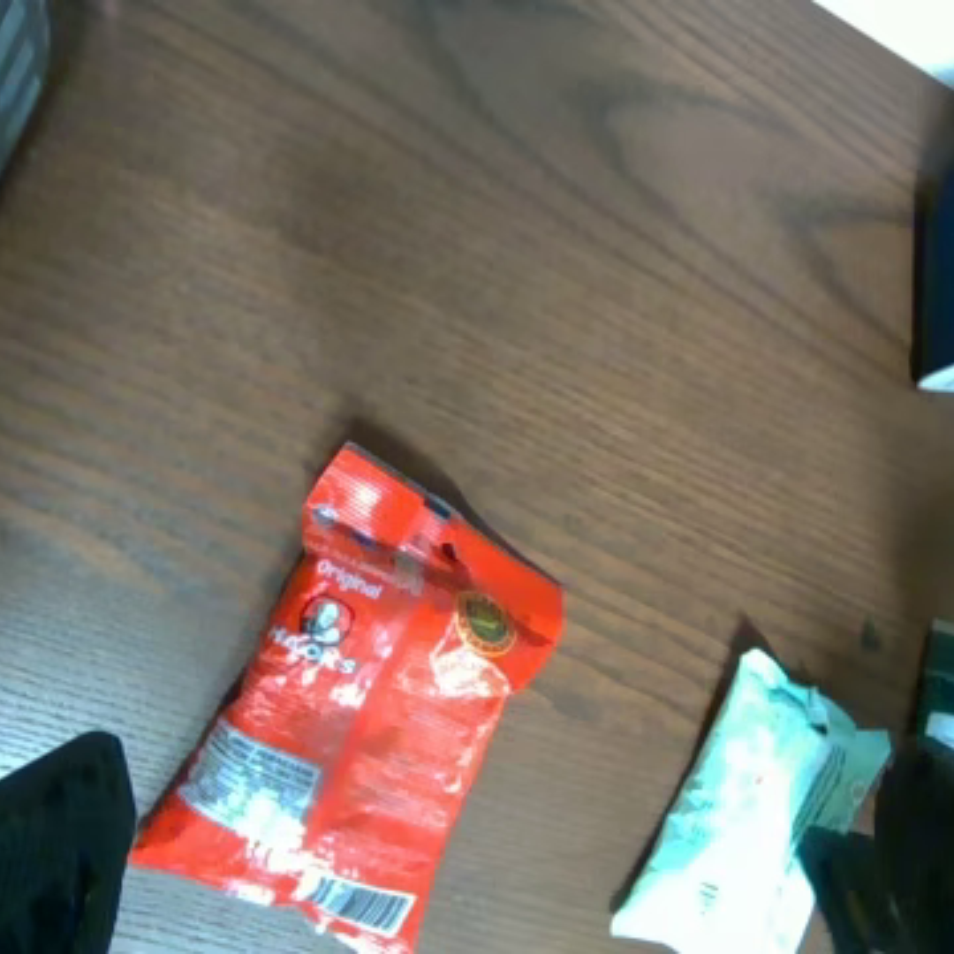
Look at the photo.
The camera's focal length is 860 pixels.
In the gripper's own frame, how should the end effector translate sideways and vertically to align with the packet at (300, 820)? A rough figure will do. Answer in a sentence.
The alignment correction needed for the packet at (300, 820) in the gripper frame is 68 millimetres to the left and 164 millimetres down.
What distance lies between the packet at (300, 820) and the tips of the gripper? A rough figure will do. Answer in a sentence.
Measured from the fingertips, the packet at (300, 820) is 227 millimetres away.
